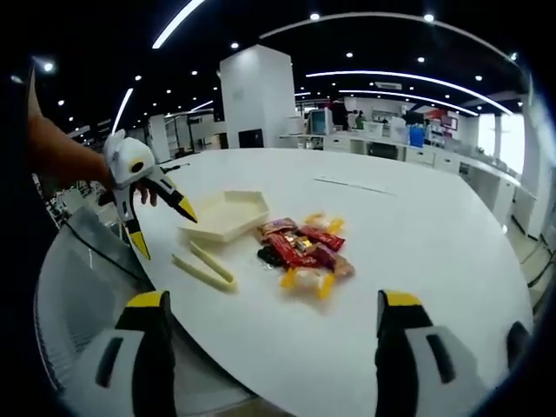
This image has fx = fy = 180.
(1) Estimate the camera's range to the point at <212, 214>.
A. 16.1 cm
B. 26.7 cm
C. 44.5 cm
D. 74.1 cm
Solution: C
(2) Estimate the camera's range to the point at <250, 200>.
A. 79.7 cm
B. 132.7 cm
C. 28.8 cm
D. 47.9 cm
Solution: D
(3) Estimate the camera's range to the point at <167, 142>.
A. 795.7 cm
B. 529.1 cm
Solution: B
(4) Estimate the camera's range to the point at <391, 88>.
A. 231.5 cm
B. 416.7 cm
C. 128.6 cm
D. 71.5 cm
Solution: B
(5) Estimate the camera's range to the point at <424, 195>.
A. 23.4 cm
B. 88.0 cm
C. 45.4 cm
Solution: C
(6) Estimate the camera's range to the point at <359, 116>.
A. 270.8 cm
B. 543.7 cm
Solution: B
